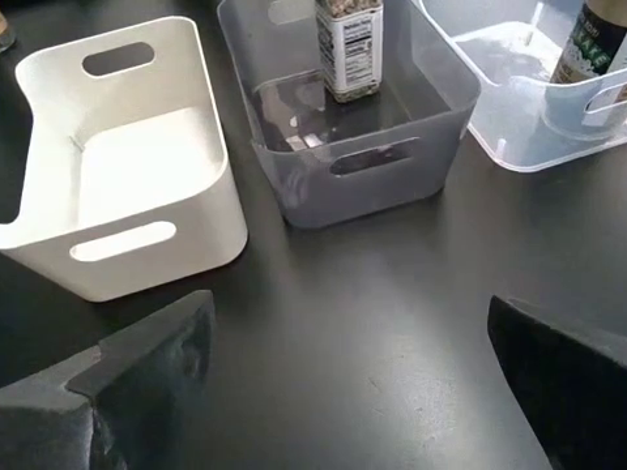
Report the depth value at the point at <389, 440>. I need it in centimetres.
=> Looks like 22.3 centimetres.
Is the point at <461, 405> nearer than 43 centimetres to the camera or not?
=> Yes
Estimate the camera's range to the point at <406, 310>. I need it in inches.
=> It's about 10.4 inches away.
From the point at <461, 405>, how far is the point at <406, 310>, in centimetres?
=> Straight line: 6.2 centimetres.
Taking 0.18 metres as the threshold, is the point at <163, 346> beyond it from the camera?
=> No
